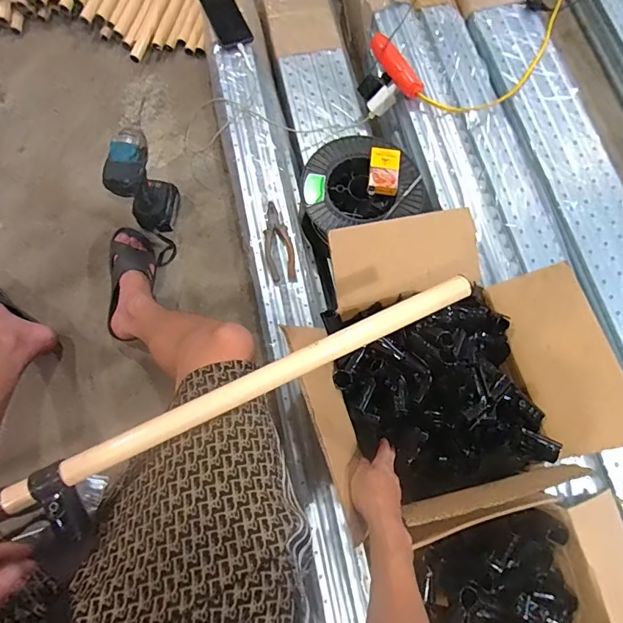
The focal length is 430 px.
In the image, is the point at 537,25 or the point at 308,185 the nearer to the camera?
the point at 308,185

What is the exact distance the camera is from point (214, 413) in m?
0.473

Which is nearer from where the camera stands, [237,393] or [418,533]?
[237,393]

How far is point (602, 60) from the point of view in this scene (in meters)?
1.175

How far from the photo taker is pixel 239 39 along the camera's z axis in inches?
38.68

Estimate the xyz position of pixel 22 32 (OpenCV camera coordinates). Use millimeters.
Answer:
(-782, -754, 1160)

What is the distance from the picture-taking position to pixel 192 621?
38.1 cm

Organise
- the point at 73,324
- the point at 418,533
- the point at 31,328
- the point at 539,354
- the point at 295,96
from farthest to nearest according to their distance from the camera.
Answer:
the point at 295,96
the point at 73,324
the point at 31,328
the point at 539,354
the point at 418,533

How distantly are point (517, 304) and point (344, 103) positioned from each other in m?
0.637

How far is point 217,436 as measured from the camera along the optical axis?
0.462 meters

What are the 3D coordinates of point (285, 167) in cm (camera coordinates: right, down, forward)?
(-5.8, -32.0, 95.6)

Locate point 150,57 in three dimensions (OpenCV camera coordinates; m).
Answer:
(-0.431, -0.682, 1.153)

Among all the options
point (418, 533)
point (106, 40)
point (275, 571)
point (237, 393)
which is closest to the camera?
point (275, 571)

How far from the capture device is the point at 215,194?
1037 mm

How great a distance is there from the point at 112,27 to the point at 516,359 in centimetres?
128.0

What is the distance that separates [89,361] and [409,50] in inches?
39.63

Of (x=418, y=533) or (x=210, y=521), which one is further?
(x=418, y=533)

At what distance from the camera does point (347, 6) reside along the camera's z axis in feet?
3.743

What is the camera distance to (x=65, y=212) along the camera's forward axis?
100.0 centimetres

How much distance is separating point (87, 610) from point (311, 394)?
0.333 meters

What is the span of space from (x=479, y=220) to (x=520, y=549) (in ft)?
1.939

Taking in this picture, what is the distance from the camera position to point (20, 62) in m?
1.132

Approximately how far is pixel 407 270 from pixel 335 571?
508 millimetres
